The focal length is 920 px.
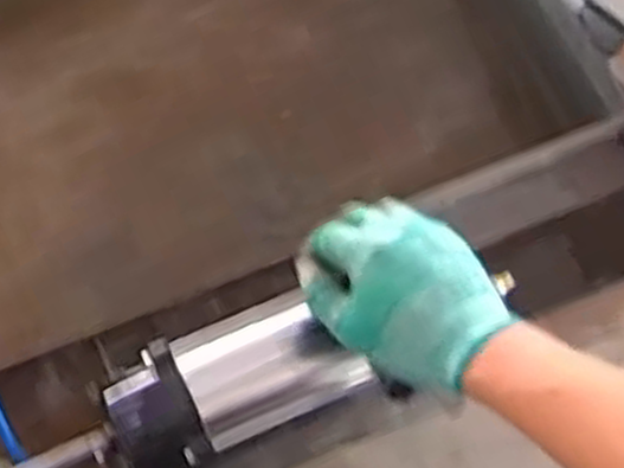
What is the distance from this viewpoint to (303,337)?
0.69 metres

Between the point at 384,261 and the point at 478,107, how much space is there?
1.439ft

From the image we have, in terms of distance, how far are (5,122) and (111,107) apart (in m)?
0.11

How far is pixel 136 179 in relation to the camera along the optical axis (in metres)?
0.90

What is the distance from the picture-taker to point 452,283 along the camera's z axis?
1.948ft

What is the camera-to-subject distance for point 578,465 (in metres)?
0.53

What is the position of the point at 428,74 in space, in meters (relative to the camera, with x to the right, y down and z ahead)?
(0.113, -0.166, 0.975)

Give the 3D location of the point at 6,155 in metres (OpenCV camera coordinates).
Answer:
(-0.308, -0.079, 0.888)

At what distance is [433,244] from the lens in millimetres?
604

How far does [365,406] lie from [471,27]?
443 mm

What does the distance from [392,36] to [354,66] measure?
4.9cm

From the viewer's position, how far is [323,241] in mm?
619

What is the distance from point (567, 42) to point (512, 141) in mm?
121

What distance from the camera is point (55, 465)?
62.6 centimetres

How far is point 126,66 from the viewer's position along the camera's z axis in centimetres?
88.4

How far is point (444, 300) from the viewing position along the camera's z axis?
58.6 centimetres

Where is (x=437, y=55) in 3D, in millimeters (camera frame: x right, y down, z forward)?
(123, -185, 977)
